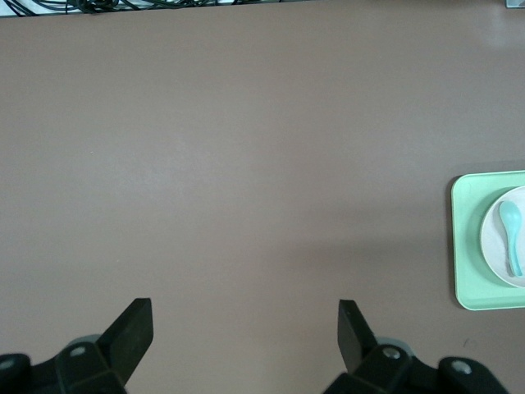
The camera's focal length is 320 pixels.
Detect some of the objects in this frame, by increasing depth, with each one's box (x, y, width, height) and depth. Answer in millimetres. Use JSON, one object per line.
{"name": "light blue spoon", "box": [499, 201, 24, 76], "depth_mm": 600}
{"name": "white plate", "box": [481, 186, 44, 101], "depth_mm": 609}
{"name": "light green tray", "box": [451, 171, 74, 139], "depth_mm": 618}

